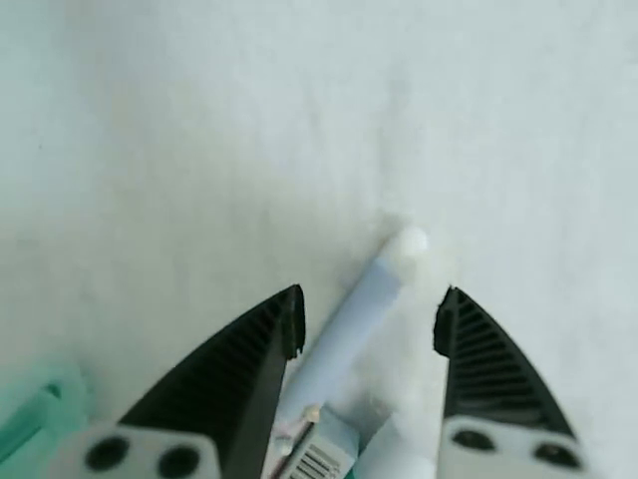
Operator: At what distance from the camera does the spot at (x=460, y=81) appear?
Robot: 5.9 inches.
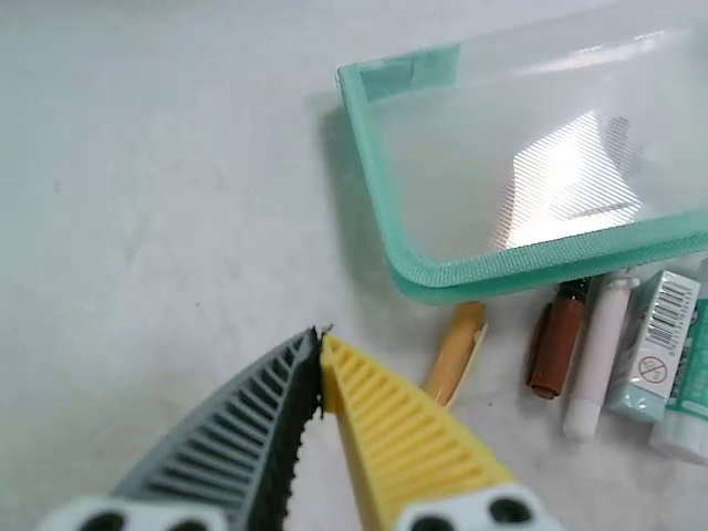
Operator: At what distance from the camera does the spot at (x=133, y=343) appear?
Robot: 8.9 inches.
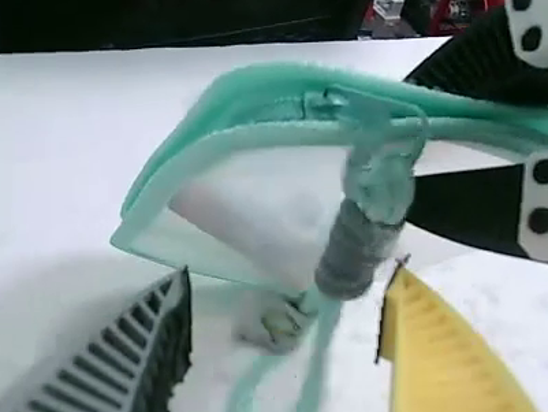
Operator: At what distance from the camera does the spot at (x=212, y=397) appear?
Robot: 12.0 inches.
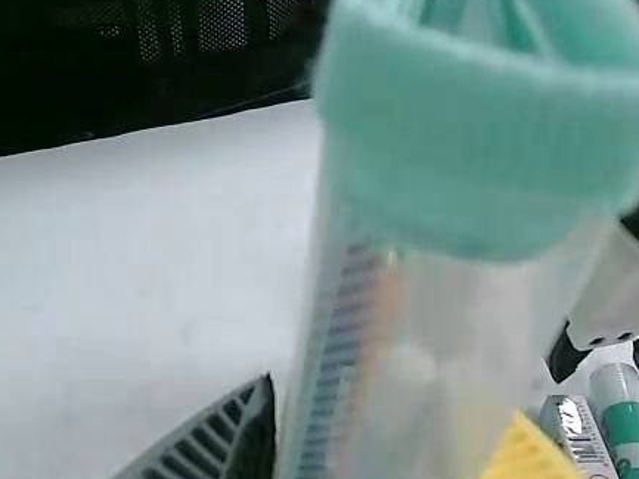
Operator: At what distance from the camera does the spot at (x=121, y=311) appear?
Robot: 13.3 inches.
